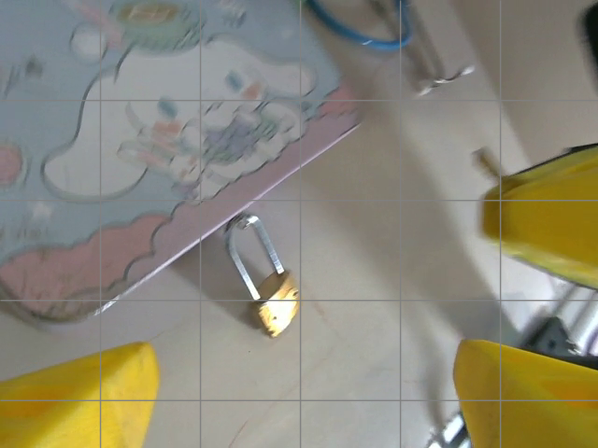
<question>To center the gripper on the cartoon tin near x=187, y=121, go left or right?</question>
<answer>Left</answer>
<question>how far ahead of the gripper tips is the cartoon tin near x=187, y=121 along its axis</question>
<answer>0.071 m</answer>
